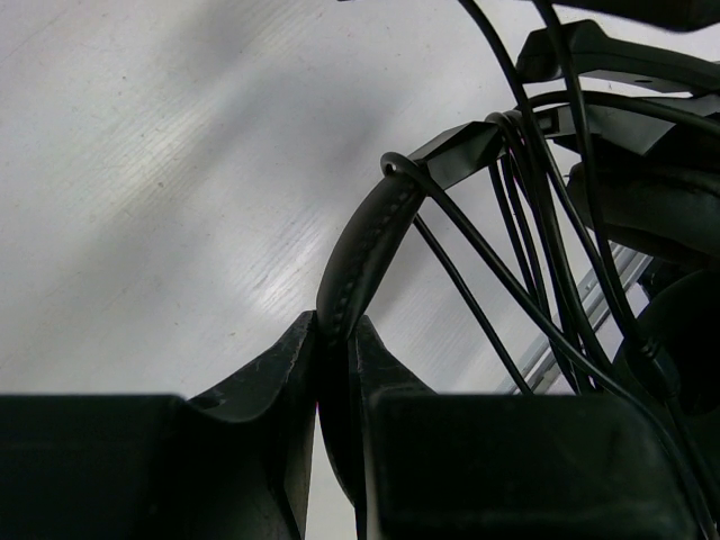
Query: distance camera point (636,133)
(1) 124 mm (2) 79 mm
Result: 1
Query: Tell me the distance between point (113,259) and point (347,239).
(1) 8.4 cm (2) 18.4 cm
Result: 2
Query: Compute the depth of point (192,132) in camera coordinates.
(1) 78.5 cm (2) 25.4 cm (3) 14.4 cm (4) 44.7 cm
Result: 2
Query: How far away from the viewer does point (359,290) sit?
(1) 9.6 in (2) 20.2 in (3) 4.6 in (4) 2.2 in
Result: 3
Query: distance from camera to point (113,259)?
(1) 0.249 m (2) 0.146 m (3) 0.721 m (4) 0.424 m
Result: 1
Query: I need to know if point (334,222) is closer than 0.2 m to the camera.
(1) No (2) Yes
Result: 1
